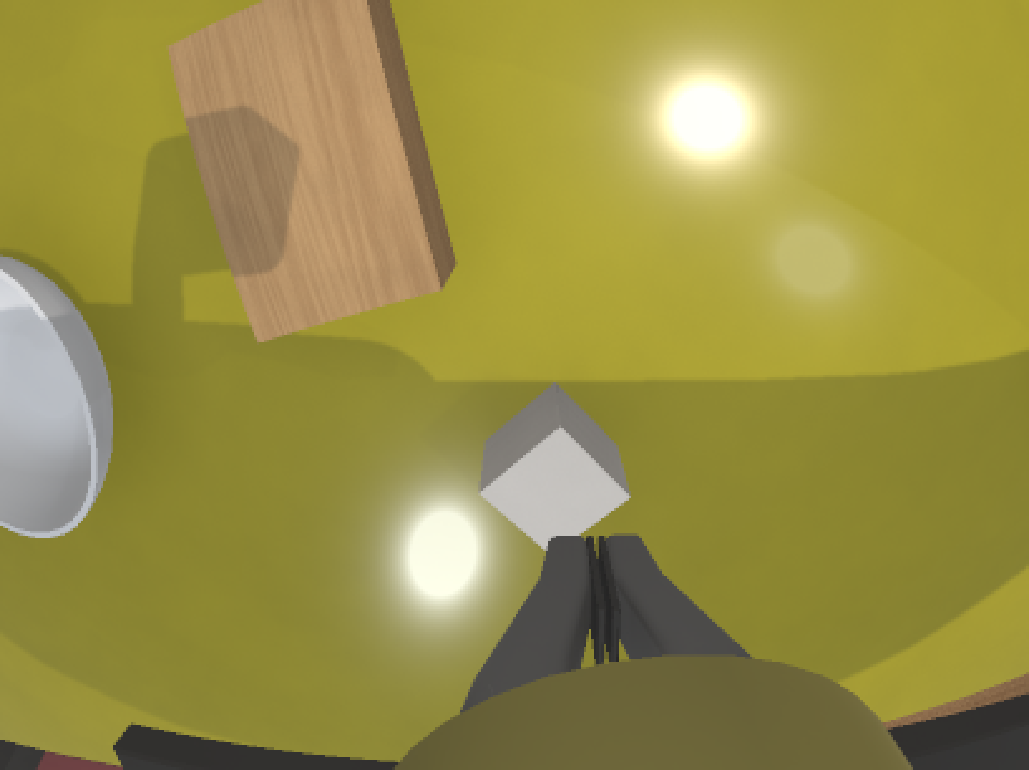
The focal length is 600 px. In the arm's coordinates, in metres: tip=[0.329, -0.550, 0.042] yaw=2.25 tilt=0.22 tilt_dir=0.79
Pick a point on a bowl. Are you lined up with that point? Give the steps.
Bowl: at (8, 391)
Spot straight below the gripper: (568, 385)
Offset right in the image ≈ -0.256 m
Offset up in the image ≈ 0.014 m
Image right, in the arm's axes = (cos(yaw), sin(yaw)) = (cos(2.25), sin(2.25)) = (-0.628, 0.778)
Image up, in the arm's axes = (-sin(yaw), cos(yaw)) = (-0.778, -0.628)
Move = offset right * image right + offset up * image up = -0.256 * (-0.628, 0.778) + 0.014 * (-0.778, -0.628) = (0.150, -0.208) m
New position = tip + move = (0.329, -0.550) + (0.150, -0.208) = (0.479, -0.758) m
Distance to move = sqrt(0.150^2 + (-0.208)^2) = 0.256 m
Lined up (within 0.02 m)? 0.256 >= 0.02, so no
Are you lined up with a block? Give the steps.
Block: at (552, 469)
Spot straight below the gripper: (568, 385)
Offset right in the image ≈ -0.007 m
Offset up in the image ≈ -0.014 m
Image right, in the arm's axes = (cos(yaw), sin(yaw)) = (cos(2.25), sin(2.25)) = (-0.628, 0.778)
Image up, in the arm's axes = (-sin(yaw), cos(yaw)) = (-0.778, -0.628)
Move = offset right * image right + offset up * image up = -0.007 * (-0.628, 0.778) + (-0.014) * (-0.778, -0.628) = (0.015, 0.003) m
New position = tip + move = (0.329, -0.550) + (0.015, 0.003) = (0.344, -0.547) m
Distance to move = sqrt(0.015^2 + 0.003^2) = 0.015 m
Lined up (within 0.02 m)? 0.015 < 0.02, so yes
